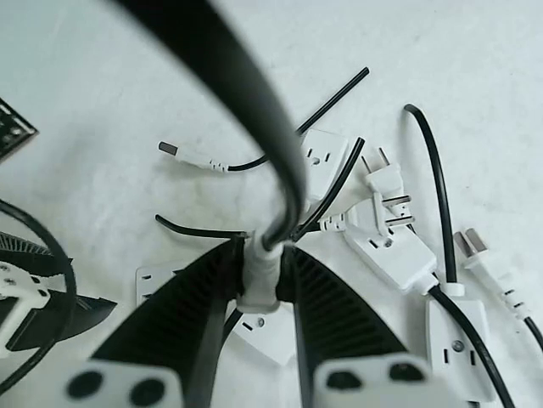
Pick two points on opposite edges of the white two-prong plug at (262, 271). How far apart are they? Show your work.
Actual span ~ 1.2 cm
Edges: (243, 270), (279, 273)
Span in pixels = sqrt((279 - 243)**2 + (273 - 270)**2) = 36 px
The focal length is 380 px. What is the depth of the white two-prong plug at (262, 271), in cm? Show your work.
Depth = focal length * actual span / span in pixels = 380 * 1.2 / 36 = 12.7 cm
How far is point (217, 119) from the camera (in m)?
0.311
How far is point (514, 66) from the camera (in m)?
0.259
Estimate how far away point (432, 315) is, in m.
0.203
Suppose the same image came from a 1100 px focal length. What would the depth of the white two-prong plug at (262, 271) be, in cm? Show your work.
Depth = focal length * actual span / span in pixels = 1100 * 1.2 / 36 = 36.7 cm
